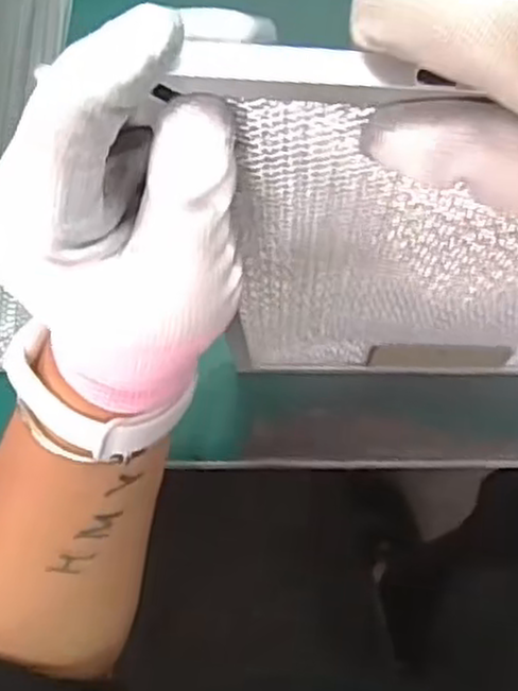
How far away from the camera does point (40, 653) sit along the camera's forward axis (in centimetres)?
34.1

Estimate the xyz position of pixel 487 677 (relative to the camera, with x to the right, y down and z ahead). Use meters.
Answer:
(0.176, 0.252, 0.626)

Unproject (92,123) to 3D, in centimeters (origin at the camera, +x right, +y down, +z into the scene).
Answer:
(-3.9, -5.3, 18.7)

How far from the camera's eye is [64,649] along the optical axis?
344mm

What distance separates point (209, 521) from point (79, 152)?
0.421 meters

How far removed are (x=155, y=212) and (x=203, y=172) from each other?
0.82 inches

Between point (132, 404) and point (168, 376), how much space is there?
0.068ft

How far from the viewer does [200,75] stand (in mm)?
193

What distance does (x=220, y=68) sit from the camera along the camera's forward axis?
0.193m

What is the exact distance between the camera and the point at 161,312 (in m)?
0.235

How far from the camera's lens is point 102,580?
34.4cm

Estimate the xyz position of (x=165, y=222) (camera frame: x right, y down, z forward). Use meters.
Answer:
(-0.026, -0.035, 0.221)

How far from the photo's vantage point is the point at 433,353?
48.7cm

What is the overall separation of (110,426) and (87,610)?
101 millimetres

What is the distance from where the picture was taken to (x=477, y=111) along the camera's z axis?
0.605 feet

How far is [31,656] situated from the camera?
341mm
